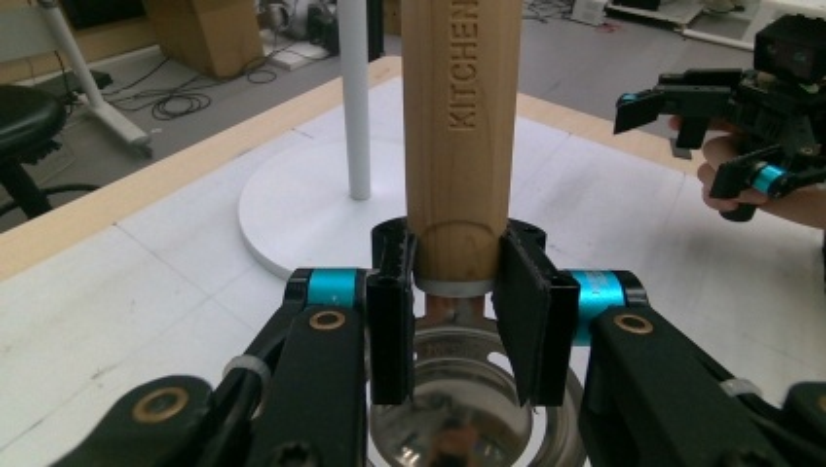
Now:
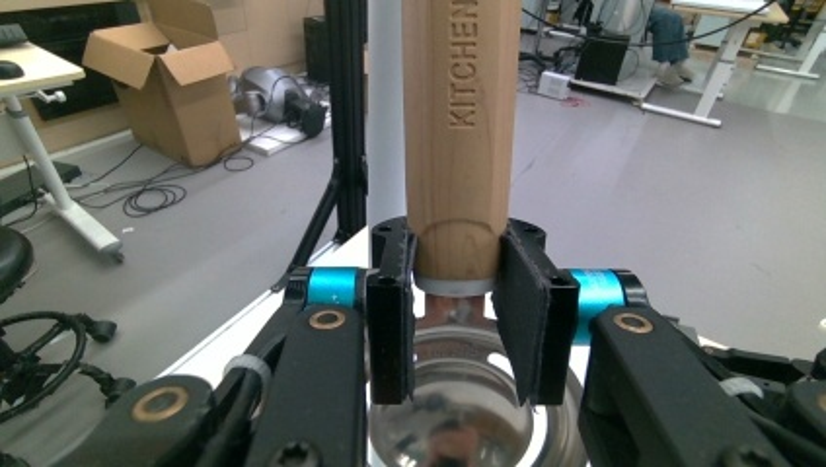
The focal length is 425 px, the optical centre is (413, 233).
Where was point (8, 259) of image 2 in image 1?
[42, 115]
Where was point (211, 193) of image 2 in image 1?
[234, 102]
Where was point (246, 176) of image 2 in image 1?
[268, 88]
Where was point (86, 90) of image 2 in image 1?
[114, 0]
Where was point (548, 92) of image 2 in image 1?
[582, 18]
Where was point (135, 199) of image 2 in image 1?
[163, 104]
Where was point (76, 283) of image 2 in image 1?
[110, 172]
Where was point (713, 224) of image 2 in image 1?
hidden
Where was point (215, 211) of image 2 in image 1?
[238, 117]
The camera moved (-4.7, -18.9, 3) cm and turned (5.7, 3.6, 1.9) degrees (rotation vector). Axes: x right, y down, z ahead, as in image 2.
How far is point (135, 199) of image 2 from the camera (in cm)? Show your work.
In image 1: (163, 104)
Lens distortion: small
Without the rotation = (163, 104) rotated by (-5.7, -3.6, -1.9) degrees = (129, 154)
Shift in y = 154 - 199 = -45 px
Pixels from centre = 154 - 233 = -79 px
Depth = (focal length * move down - pixels from centre * move ahead) / shift = (425 * (-18.9) - (-79) * 3) / (-45) = (-8032.5 - (-237)) / (-45) = -7795.5 / (-45) = 173.2 cm
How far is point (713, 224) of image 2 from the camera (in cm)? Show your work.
In image 1: hidden, so can't triangulate
Estimated depth ~ 179.8 cm
